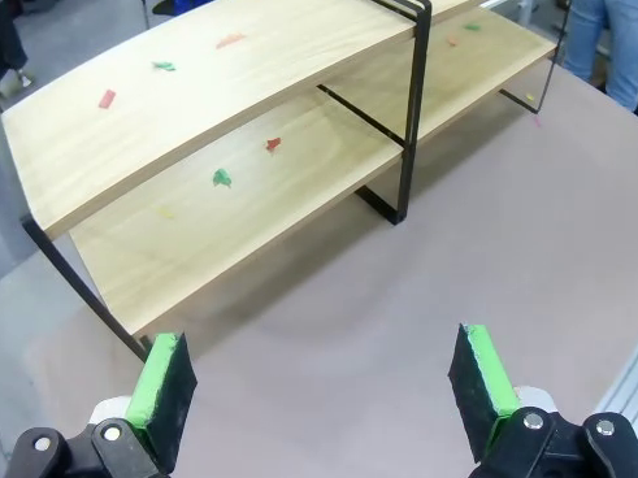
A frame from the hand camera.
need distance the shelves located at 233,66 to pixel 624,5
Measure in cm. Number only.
141.7
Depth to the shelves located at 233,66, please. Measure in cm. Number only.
40.2
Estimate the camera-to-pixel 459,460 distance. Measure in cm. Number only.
51.0
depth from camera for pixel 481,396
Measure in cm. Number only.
11.1
